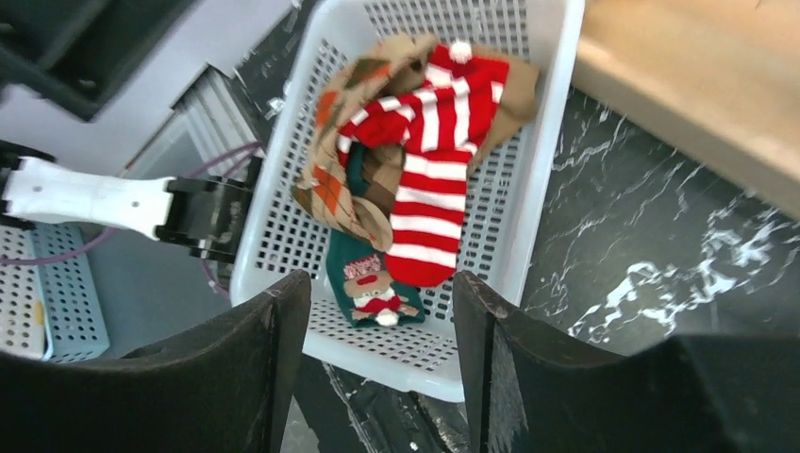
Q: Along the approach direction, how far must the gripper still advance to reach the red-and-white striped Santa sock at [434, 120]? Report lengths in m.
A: About 0.236 metres.
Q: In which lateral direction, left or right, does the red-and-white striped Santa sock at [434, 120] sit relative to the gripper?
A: Right.
